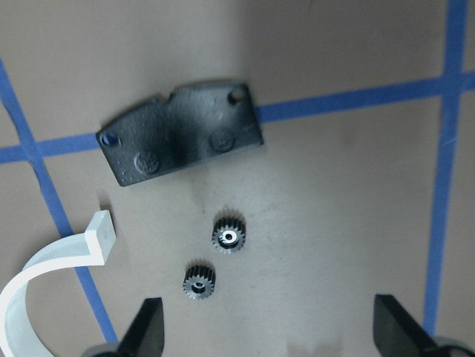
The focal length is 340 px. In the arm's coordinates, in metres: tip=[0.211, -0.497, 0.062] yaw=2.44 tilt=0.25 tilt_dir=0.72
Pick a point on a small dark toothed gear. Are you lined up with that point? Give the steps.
Small dark toothed gear: pixel (200, 278)
Going straight down, the gripper lands at: (262, 230)
Offset right in the image ≈ -0.042 m
Offset up in the image ≈ -0.031 m
Image right, in the arm's axes = (cos(yaw), sin(yaw)) = (cos(2.44), sin(2.44)) = (-0.764, 0.645)
Image up, in the arm's axes = (-sin(yaw), cos(yaw)) = (-0.645, -0.764)
Move = offset right × image right + offset up × image up = -0.042 × (-0.764, 0.645) + (-0.031) × (-0.645, -0.764) = (0.052, -0.003) m
Goal = tip + move = (0.211, -0.497) + (0.052, -0.003) = (0.263, -0.500) m
Distance to move = √(0.052² + (-0.003)²) = 0.052 m
Lined up (within 0.02 m)? 0.052 ≥ 0.02, so no
